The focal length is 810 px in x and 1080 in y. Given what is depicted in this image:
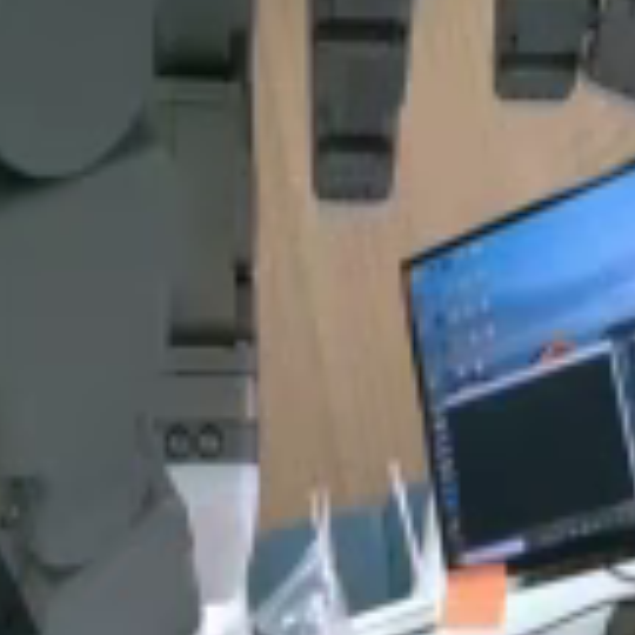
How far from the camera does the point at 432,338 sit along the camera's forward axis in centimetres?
103.2

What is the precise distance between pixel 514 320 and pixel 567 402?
0.327 feet

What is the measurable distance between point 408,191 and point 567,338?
1846mm

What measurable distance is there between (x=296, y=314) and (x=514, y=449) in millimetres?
1951

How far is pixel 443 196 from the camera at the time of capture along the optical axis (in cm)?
272.0

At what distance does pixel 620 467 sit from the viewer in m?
0.898

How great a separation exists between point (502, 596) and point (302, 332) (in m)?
1.993

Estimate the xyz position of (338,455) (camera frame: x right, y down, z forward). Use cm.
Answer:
(7.3, 36.7, 281.9)

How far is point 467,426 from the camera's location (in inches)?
39.15

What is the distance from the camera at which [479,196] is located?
2682 mm

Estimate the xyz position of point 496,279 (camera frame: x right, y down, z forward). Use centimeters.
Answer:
(22.3, -3.5, 100.0)

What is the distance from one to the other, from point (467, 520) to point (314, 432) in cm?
188.3

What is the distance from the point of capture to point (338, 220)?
9.330 feet

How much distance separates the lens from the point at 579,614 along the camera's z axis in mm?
1013

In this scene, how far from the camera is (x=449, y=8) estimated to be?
2.735m

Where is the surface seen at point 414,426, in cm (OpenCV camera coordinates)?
(33.0, 28.0, 272.9)

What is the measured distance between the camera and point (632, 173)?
93.5cm

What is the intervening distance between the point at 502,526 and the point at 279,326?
1.987m
